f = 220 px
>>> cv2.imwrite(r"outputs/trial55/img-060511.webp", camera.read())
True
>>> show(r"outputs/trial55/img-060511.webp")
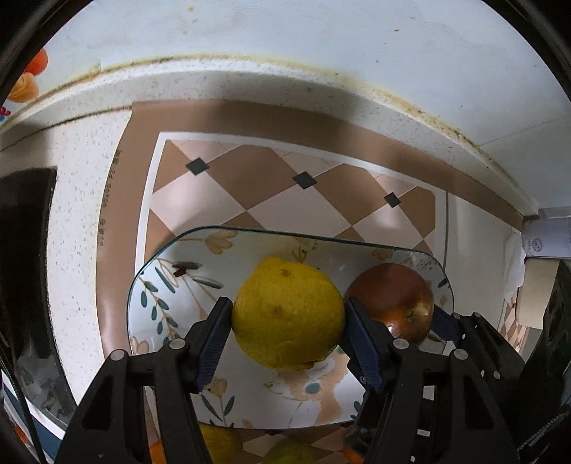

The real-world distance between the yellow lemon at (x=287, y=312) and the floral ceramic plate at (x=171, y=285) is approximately eighty-five millimetres.
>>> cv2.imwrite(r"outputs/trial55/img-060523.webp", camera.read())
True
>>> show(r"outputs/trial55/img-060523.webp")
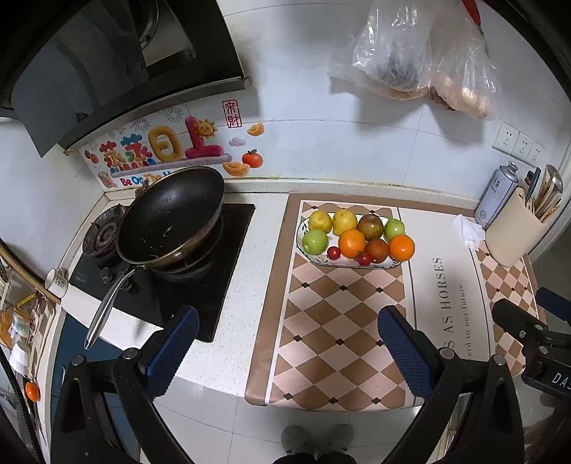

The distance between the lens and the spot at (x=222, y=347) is three hundred ninety-five millimetres.
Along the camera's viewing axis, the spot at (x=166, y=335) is seventy-eight millimetres out.
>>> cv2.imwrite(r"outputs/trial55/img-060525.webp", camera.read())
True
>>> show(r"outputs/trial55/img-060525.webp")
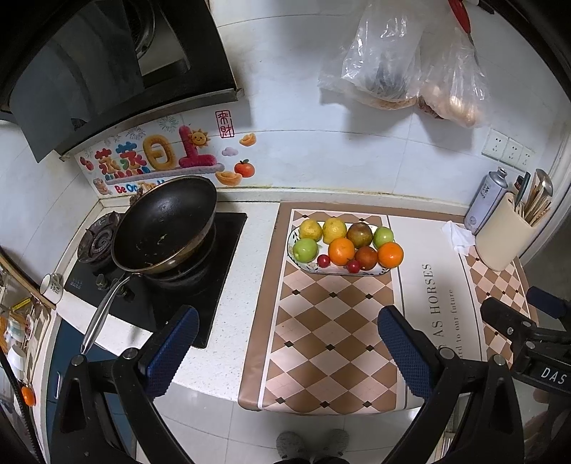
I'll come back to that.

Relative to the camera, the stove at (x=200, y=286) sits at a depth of four hundred ninety-three millimetres.
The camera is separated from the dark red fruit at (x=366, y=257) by four hundred fifty-four millimetres.
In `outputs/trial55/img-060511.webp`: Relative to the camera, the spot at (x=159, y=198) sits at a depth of one hundred thirty-nine millimetres.
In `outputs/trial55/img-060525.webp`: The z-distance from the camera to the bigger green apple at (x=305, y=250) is four hundred eighty-three millimetres.
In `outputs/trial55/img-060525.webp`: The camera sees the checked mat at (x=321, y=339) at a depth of four hundred five millimetres.
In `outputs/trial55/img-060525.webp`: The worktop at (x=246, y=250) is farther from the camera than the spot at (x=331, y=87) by one hundred ninety-eight millimetres.
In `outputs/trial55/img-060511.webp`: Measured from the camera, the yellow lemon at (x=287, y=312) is eighty-seven millimetres away.
